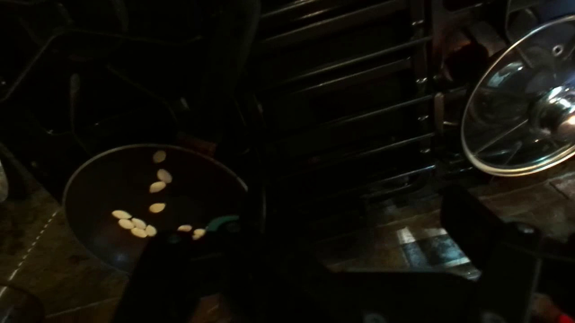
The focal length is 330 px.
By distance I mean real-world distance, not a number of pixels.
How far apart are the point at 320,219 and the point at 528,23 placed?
1.135ft

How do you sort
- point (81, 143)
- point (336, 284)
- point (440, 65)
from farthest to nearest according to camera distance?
point (440, 65) > point (81, 143) > point (336, 284)

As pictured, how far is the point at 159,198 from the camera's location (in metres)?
0.389

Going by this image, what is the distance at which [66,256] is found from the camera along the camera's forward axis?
526 millimetres

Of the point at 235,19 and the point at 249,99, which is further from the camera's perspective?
the point at 249,99

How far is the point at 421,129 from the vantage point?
42.0 cm

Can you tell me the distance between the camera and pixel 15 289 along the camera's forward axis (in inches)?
21.77

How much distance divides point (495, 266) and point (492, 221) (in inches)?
1.67

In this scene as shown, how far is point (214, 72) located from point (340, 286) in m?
0.228

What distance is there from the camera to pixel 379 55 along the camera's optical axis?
357 millimetres

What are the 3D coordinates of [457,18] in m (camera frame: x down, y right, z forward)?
(-0.152, 0.177, 0.347)

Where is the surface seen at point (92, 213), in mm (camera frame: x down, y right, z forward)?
(57, -221, 370)

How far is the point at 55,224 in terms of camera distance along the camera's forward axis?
1.594 feet

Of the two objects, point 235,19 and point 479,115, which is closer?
point 235,19

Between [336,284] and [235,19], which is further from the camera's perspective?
[235,19]

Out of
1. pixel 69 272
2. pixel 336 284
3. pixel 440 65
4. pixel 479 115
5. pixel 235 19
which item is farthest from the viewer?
pixel 69 272

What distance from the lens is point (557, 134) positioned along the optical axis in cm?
35.5

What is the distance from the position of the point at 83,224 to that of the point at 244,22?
28.5 centimetres

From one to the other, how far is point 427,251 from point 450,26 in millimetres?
330

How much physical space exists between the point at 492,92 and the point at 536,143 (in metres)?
0.094

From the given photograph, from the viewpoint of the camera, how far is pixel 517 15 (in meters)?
0.360

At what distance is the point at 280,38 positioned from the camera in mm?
339

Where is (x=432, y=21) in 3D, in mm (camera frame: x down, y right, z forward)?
(-148, 149, 344)
